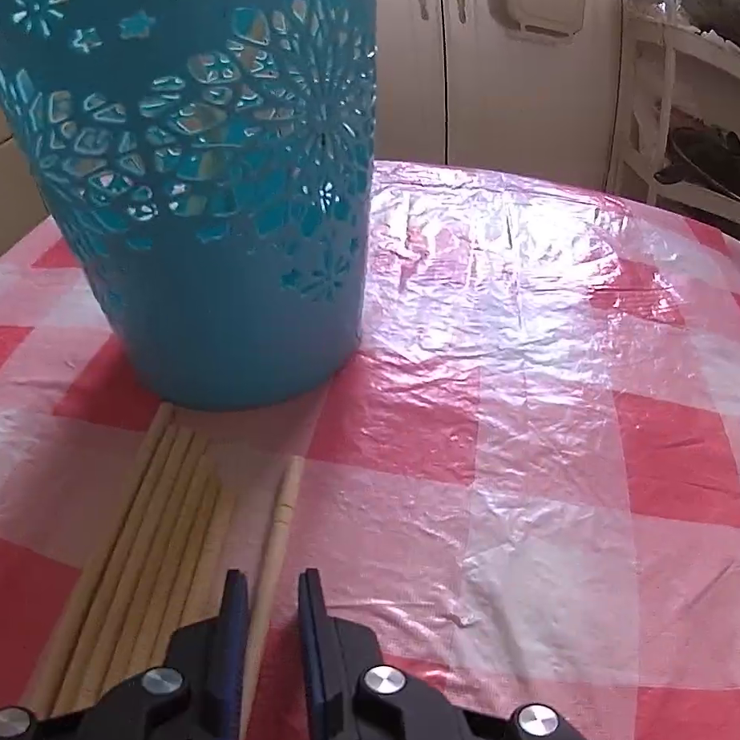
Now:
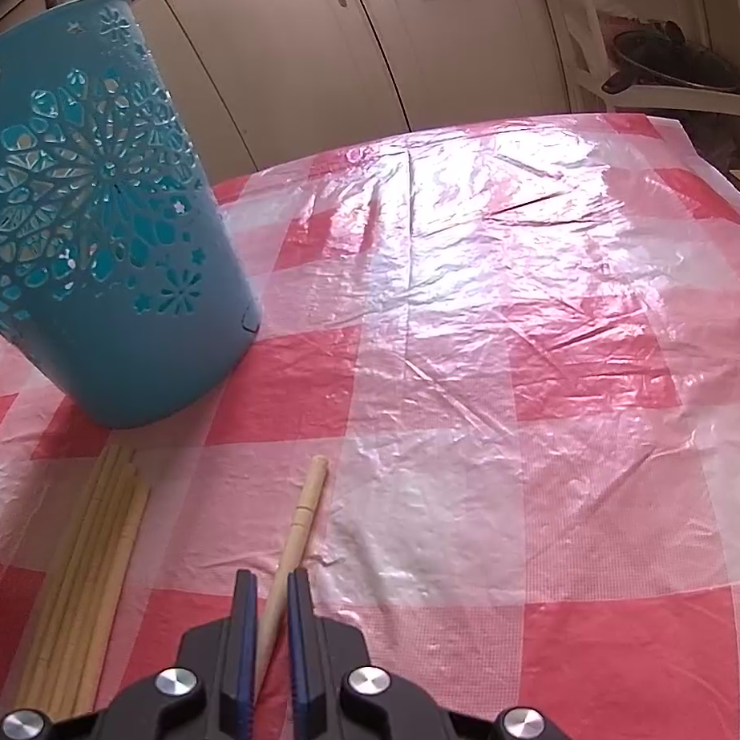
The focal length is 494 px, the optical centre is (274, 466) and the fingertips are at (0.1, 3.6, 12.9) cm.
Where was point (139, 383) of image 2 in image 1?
[238, 365]
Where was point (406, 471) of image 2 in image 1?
[538, 539]
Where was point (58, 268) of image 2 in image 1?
[222, 203]
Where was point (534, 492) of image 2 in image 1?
[645, 584]
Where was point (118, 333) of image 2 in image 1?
[247, 304]
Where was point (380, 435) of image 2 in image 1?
[509, 495]
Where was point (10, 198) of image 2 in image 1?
[206, 93]
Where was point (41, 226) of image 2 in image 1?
[228, 144]
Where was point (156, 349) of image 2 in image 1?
[277, 334]
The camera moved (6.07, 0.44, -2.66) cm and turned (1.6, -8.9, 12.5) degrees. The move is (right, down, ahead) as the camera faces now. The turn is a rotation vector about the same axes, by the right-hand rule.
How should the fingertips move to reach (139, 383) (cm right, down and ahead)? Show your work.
In image 1: (238, 365)
Lens distortion: small
Corrected for the turn = (238, 365) rotated by (-1.6, 8.9, -12.5) degrees = (295, 381)
Parallax in x = 295 - 139 = 156 px
Pixels from centre = 295 - 274 = 21 px
Depth = (focal length * move right - pixels from centre * move ahead) / parallax = (494 * 6.07 - 21 * (-2.66)) / 156 = (2998.58 - (-55.86)) / 156 = 3054.44 / 156 = 19.6 cm
Right of the camera ~ -5.6 cm
Down from the camera ~ -3.4 cm
Offset = (right, down, depth) - fingertips = (-5.6, -3.4, 19.6) - (0.1, 3.6, 12.9) = (-5.7, -7.0, 6.7) cm
Would closing now pinch that exact spot? no
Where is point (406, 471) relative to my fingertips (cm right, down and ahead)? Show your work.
In image 1: (538, 539)
Lens distortion: too large to triangulate
Estimated depth ~ 14.1 cm
Right of the camera = (x - centre x) * depth / focal length = (406 - 274) * 14.1 / 494 = 3.8 cm
Down from the camera = (y - centre y) * depth / focal length = (471 - 466) * 14.1 / 494 = 0.1 cm
Offset = (right, down, depth) - fingertips = (3.8, 0.1, 14.1) - (0.1, 3.6, 12.9) = (3.7, -3.5, 1.2) cm
Would closing now pinch that exact spot? no
